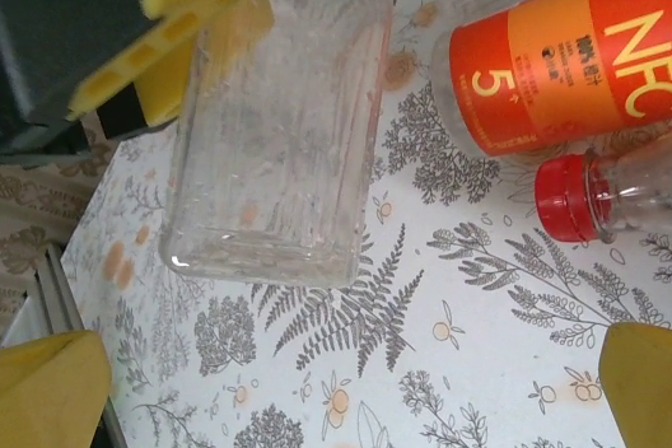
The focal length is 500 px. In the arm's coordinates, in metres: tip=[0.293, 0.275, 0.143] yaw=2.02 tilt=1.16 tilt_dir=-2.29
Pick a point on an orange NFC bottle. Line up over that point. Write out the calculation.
Orange NFC bottle: at (629, 46)
Where the gripper would land: (592, 403)
Error right in the image ≈ 0.056 m
Error up in the image ≈ 0.092 m
Image right, in the arm's axes = (cos(yaw), sin(yaw)) = (cos(2.02), sin(2.02)) = (-0.434, 0.901)
Image up, in the arm's axes = (-sin(yaw), cos(yaw)) = (-0.901, -0.434)
Move = error right · image right + error up · image up = 0.056 · (-0.434, 0.901) + 0.092 · (-0.901, -0.434) = (-0.107, 0.011) m
New position = tip + move = (0.293, 0.275) + (-0.107, 0.011) = (0.186, 0.286) m
Length of the move = √((-0.107)² + 0.011²) = 0.108 m
Lined up already (within 0.02 m)? 0.108 ≥ 0.02, so no
